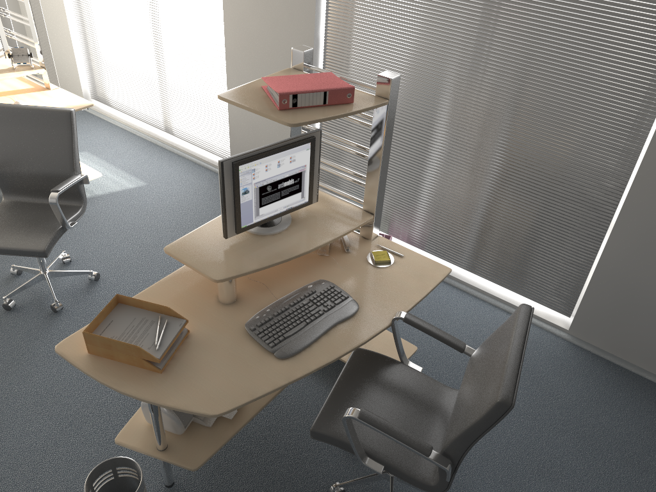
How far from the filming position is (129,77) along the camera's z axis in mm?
5050

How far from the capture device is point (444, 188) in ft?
11.7

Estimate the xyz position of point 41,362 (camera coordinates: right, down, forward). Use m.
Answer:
(-1.53, 0.62, 3.04)

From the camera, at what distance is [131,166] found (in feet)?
15.6

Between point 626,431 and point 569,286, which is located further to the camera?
point 569,286

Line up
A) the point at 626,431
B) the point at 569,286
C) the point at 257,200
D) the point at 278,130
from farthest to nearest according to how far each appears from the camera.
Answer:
1. the point at 278,130
2. the point at 569,286
3. the point at 626,431
4. the point at 257,200

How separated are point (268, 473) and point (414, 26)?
246 cm

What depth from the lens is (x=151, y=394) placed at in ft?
6.63

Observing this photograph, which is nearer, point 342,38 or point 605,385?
point 605,385

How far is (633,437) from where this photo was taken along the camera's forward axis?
287 cm

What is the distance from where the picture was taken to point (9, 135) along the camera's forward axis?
318 centimetres

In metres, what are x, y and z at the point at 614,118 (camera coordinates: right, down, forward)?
(1.40, -0.62, 2.77)

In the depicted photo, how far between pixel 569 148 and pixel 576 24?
2.03 ft

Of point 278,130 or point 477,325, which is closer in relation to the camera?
point 477,325

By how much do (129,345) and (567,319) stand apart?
8.54 ft

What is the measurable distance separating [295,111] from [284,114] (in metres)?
0.05

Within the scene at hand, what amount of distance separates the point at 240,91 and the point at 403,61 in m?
1.32

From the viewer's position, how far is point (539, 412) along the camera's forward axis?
296 cm

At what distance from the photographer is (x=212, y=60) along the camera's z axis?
430 centimetres

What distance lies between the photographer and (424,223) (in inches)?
149

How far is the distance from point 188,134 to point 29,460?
9.89 feet

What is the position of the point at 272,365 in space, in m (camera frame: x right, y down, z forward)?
(-0.21, 0.45, 2.16)

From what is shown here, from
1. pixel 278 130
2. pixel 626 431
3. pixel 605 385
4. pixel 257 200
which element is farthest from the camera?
pixel 278 130
